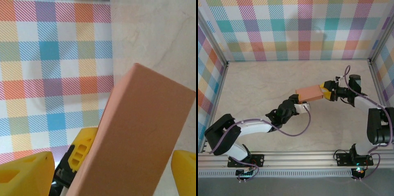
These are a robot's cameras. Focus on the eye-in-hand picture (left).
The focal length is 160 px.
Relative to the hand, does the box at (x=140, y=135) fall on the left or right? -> right
